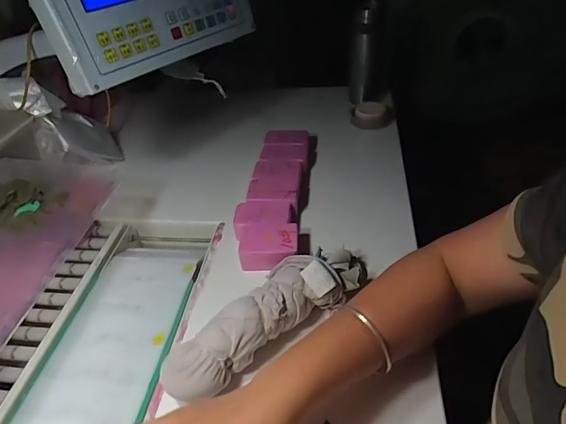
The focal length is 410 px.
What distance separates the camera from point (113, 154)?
0.690 meters

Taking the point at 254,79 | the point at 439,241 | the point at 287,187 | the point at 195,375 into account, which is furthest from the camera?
the point at 254,79

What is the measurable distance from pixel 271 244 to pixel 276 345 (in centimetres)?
11.6

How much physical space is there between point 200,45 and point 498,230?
1.301 feet

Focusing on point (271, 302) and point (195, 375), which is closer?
point (195, 375)

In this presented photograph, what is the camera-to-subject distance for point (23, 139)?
0.570m

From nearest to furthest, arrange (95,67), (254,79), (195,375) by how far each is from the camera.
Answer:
(195,375) → (95,67) → (254,79)

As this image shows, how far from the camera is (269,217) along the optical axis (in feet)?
1.679

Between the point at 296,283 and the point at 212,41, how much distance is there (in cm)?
32.4

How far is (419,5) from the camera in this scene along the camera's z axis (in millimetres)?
734

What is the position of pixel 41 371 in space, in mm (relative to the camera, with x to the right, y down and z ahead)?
(-235, 155, 394)

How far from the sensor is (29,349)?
0.428m

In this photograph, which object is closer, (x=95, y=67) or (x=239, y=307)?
(x=239, y=307)

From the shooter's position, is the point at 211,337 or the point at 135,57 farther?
the point at 135,57

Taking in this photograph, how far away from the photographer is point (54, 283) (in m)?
0.501

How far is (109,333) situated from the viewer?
42.9cm

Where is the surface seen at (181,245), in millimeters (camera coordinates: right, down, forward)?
(-139, 45, 555)

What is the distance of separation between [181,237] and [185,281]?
106 mm

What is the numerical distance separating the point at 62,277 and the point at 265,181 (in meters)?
0.287

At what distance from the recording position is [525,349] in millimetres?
261

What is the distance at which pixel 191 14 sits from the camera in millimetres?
492

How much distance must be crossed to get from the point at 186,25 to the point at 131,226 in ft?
0.915

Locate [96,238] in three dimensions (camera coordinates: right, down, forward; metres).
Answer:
(-0.255, 0.036, 0.553)
